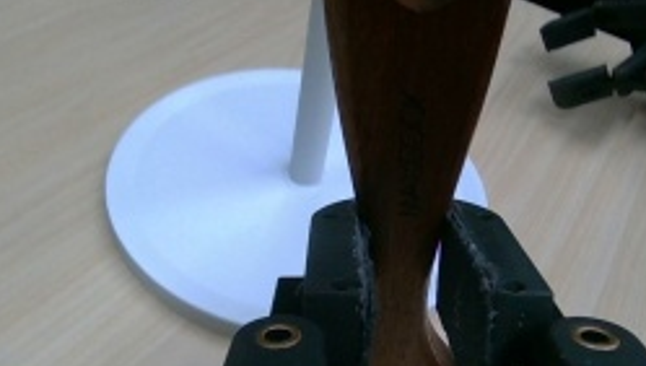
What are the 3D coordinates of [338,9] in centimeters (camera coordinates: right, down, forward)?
(0.2, -2.2, 7.4)

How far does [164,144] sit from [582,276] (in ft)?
0.805

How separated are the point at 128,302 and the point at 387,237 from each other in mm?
194

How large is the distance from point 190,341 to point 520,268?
19.7 centimetres

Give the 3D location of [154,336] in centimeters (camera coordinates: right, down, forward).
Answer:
(-7.3, 6.7, 24.7)

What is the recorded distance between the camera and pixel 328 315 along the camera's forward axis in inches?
2.91

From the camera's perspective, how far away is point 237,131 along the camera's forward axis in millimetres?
341

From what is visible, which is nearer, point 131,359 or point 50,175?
point 131,359

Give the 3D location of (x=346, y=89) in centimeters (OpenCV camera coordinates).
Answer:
(0.3, -1.3, 8.2)

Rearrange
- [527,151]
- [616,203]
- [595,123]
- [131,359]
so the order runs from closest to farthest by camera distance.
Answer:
1. [131,359]
2. [616,203]
3. [527,151]
4. [595,123]

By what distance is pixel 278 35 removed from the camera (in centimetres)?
45.3

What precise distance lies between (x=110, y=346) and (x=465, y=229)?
0.198 metres

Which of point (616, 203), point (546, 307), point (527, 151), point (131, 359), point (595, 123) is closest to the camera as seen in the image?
point (546, 307)

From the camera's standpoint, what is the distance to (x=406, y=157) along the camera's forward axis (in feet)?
0.285

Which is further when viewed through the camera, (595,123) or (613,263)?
(595,123)

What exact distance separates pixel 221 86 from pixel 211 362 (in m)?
0.191

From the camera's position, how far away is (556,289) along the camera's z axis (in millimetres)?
294

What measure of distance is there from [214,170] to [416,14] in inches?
9.91

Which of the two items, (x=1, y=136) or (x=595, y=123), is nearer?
(x=1, y=136)

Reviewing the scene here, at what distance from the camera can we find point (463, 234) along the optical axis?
0.090m

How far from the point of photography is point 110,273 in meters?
0.268

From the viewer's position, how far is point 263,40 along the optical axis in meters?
0.444

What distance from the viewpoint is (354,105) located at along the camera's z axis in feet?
0.271
